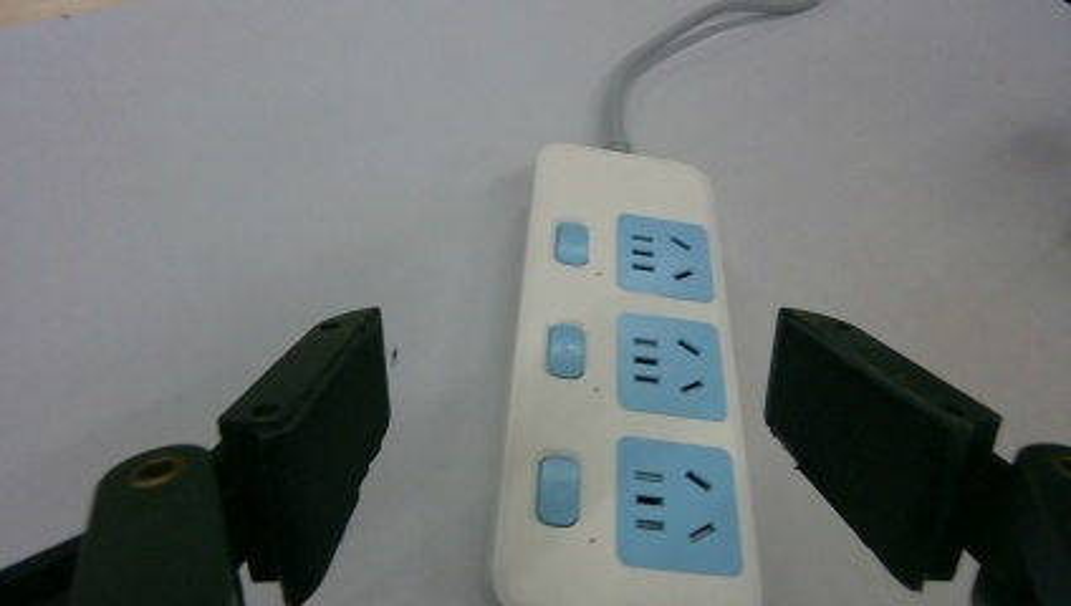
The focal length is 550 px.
<question>How wide must the gripper open to fit around the blue switch seen at [559, 468], in cm?</question>
<answer>1 cm</answer>
